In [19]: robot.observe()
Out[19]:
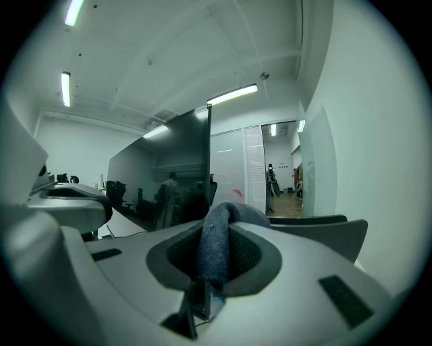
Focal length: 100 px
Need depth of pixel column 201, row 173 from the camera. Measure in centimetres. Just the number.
12.5

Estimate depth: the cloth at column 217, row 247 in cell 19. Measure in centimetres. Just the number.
7.8

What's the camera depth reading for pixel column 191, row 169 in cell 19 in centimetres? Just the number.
13.2

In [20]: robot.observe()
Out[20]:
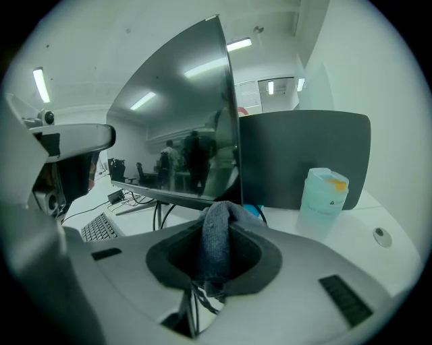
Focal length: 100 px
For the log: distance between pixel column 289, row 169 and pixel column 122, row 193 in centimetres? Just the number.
70.1

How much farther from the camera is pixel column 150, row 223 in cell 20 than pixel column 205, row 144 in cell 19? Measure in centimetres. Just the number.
13.1

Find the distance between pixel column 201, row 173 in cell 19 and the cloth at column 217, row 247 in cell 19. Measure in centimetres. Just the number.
8.2

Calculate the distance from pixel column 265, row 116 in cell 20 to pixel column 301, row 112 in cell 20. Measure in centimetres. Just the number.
8.0

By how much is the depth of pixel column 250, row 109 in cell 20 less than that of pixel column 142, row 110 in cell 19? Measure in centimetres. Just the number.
80.3

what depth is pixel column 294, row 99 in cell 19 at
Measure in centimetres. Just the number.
185.2

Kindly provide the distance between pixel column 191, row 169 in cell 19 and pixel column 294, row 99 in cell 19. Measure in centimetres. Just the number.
321.5

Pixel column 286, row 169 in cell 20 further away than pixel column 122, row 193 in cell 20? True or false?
False

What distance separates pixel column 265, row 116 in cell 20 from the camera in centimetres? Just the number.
19.7

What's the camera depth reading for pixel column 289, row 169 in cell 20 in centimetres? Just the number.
20.9

